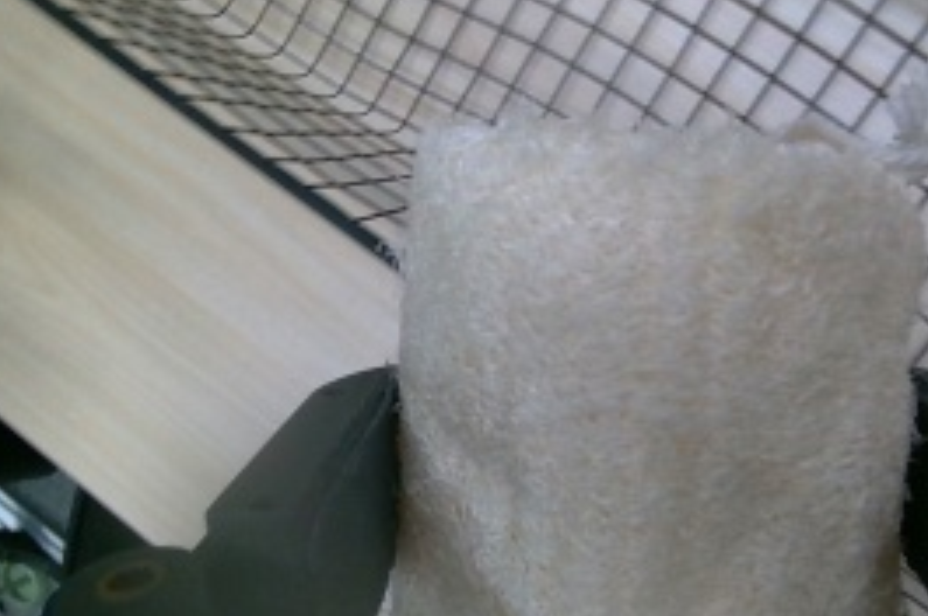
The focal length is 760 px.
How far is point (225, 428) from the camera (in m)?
0.293
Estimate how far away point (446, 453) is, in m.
0.084
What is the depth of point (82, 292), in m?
0.304
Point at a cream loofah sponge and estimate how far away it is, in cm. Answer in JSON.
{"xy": [649, 460], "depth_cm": 7.6}
